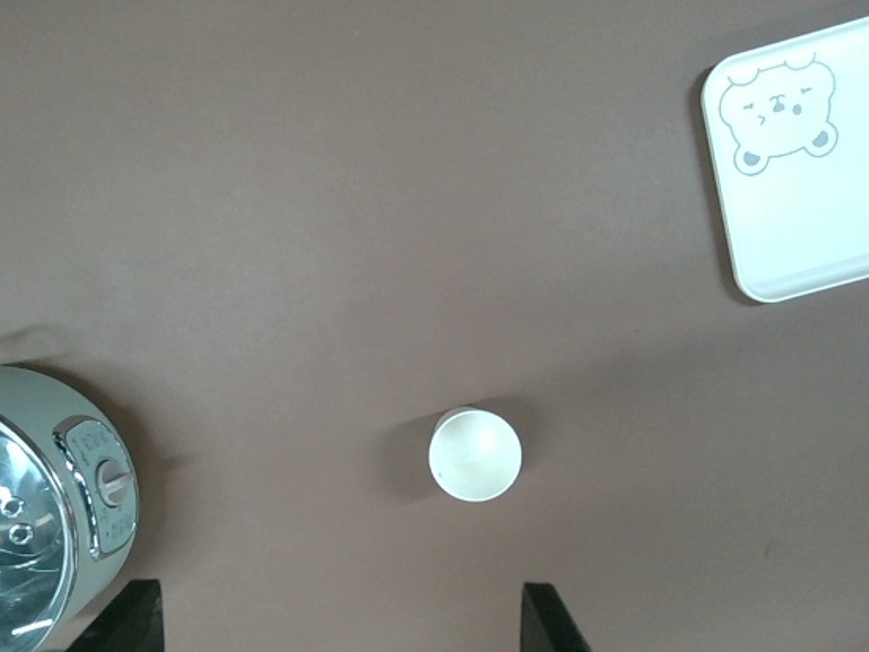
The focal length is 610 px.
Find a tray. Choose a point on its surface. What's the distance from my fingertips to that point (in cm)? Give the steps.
Where the fingertips would meet: pixel (341, 615), depth ≈ 16.4 cm
Tray: pixel (789, 106), depth ≈ 54.1 cm
Ahead = object depth - fingertip depth = 54.1 - 16.4 = 37.7 cm
Right of the fingertips ≈ 37.7 cm
Down from the fingertips ≈ -31.2 cm
Straight-line distance = √(ahead² + right² + down²) = √(37.7² + 37.7² + (-31.2)²) = 61.8 cm
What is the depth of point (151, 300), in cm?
57.6
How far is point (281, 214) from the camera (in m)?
0.564
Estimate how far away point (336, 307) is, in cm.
57.4
